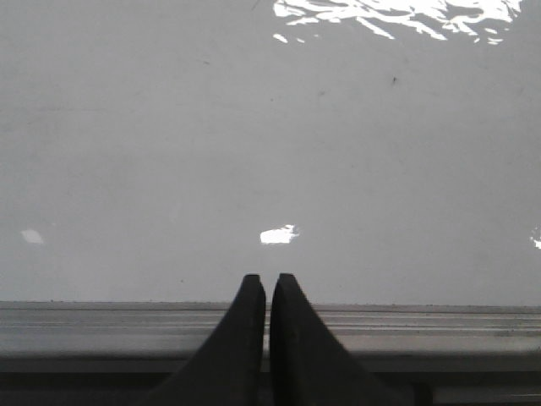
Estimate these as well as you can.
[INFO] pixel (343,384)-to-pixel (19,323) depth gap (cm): 8.1
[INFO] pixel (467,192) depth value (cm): 16.3
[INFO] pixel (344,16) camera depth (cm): 16.6
